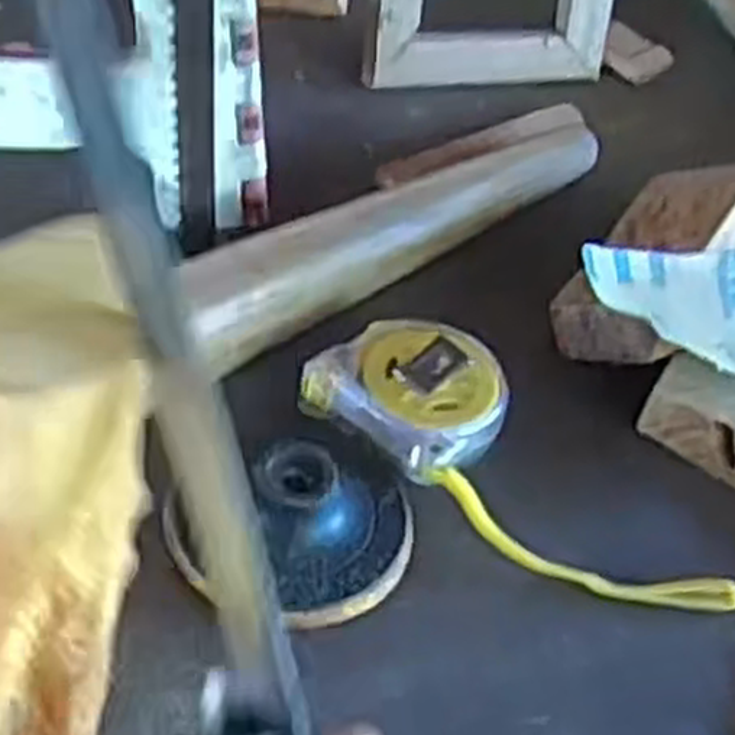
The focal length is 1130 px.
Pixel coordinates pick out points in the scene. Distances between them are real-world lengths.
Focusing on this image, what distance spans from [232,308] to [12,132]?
5.43 inches

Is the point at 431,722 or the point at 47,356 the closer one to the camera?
the point at 47,356

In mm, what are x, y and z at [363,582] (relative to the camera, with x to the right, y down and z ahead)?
(-2, 78, 410)

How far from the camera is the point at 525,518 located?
45.1cm

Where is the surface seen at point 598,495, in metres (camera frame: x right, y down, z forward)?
(0.093, 0.052, 0.466)

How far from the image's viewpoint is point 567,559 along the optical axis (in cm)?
43.8

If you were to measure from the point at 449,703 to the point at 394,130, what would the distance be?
0.337 metres

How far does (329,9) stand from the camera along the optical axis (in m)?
0.701

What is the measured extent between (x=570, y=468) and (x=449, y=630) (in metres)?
0.097

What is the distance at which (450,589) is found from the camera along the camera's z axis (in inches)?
16.57

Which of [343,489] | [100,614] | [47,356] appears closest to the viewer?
[47,356]

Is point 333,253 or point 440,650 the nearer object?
point 440,650

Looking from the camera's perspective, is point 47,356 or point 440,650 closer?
point 47,356

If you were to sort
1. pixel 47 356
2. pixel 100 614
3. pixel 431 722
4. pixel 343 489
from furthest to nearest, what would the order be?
pixel 343 489
pixel 431 722
pixel 100 614
pixel 47 356

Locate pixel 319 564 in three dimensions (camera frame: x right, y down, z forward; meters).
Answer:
(-0.018, 0.071, 0.405)

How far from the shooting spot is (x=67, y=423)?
0.644 ft

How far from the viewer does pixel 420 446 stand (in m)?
0.439

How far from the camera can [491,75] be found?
0.652 m

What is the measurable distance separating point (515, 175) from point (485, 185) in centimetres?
2.8

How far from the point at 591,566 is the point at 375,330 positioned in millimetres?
130

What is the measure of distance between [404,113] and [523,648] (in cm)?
32.3

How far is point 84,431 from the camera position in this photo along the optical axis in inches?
7.93

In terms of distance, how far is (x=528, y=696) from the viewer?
398mm
